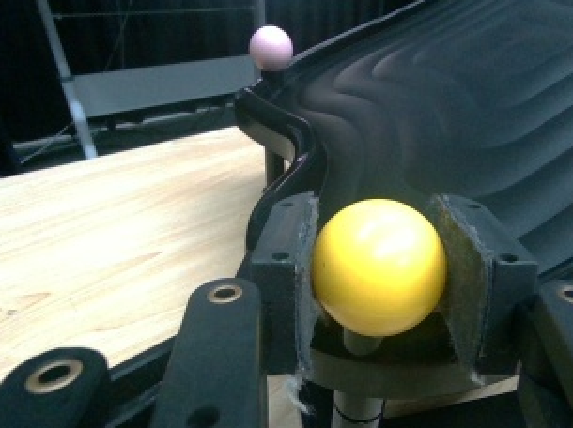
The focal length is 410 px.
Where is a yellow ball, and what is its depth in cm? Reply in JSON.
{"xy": [378, 276], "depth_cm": 8.3}
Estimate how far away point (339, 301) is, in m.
0.086
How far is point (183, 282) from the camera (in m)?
0.273
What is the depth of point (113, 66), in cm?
169.4
